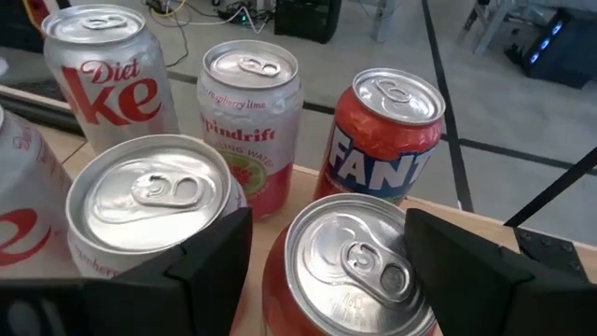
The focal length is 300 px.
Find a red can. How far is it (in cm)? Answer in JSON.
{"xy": [386, 127], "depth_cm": 16.4}
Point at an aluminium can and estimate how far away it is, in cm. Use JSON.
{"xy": [103, 51], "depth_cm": 17.3}
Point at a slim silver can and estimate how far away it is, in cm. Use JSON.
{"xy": [156, 188], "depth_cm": 11.0}
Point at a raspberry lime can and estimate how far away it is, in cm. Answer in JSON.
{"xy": [249, 89], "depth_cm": 16.0}
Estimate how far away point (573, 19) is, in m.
2.053
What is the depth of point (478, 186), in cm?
146.0
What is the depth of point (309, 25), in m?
2.342
